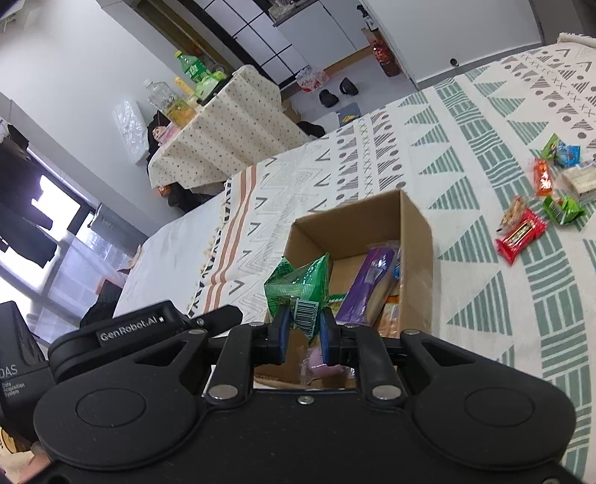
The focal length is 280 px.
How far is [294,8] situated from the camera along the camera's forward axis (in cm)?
187.6

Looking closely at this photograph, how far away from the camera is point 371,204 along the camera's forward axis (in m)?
0.30

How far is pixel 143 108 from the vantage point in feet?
4.92

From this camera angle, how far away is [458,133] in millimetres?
400

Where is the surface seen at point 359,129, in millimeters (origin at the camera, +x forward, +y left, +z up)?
(603, -125, 271)

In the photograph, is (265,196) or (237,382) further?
(265,196)

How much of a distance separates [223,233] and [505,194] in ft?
2.14

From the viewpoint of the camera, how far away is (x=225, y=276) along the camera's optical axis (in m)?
0.60

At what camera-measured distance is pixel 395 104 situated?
567 millimetres

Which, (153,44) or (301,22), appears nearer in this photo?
(153,44)

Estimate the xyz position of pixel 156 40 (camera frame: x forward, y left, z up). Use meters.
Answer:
(1.257, 0.986, 1.354)

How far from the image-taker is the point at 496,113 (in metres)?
0.36

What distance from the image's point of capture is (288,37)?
2.10 meters

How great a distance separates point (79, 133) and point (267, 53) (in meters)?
2.36

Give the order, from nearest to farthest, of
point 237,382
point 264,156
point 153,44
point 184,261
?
point 237,382, point 184,261, point 264,156, point 153,44

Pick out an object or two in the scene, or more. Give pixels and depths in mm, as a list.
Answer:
- cloth (466,130): 392 mm
- purple pack (367,287): 296 mm
- green packet (304,287): 134 mm
- box (417,238): 259 mm

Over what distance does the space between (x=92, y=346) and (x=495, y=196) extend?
42.2 cm

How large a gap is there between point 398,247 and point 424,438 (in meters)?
0.29
